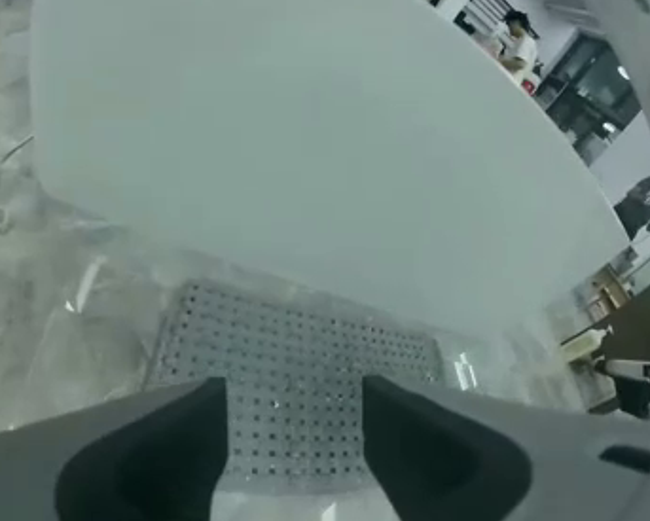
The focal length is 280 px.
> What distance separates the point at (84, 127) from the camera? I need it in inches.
14.8 in
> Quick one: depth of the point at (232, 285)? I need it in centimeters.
59.2 cm
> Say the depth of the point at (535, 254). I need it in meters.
0.718 m
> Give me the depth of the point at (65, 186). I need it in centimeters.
44.8 cm
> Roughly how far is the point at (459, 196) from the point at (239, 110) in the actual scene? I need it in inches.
18.2 in
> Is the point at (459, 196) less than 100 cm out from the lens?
yes
